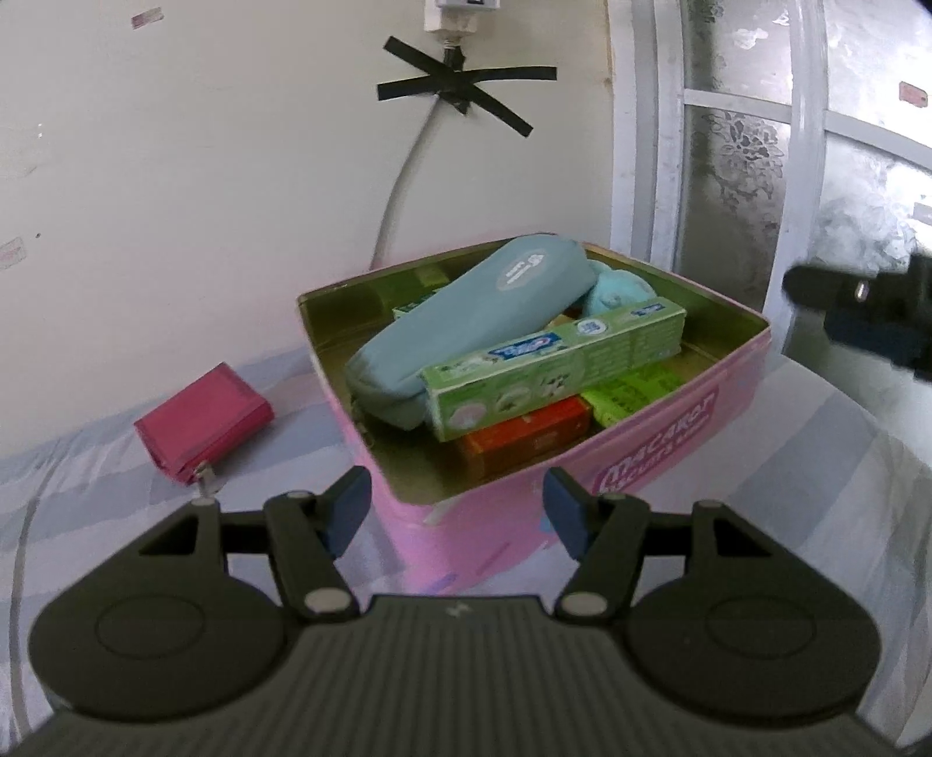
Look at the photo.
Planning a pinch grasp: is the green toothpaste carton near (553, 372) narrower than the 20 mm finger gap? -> No.
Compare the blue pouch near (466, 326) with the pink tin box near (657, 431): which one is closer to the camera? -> The pink tin box.
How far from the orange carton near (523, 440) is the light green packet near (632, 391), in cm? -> 8 cm.
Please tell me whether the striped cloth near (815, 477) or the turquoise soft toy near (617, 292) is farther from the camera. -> The turquoise soft toy.
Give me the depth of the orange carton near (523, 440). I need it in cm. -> 27 cm.
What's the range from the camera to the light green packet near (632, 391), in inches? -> 11 in.
